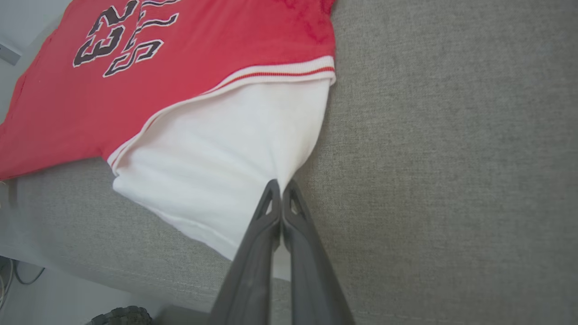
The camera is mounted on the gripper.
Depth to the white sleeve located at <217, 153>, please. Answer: Close to 130mm.
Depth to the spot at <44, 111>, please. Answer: Close to 222mm.
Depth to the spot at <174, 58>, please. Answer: Close to 167mm.
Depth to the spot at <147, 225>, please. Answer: Close to 151mm.
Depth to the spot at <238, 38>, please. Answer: Close to 148mm.
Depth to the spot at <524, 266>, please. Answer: Close to 85mm.
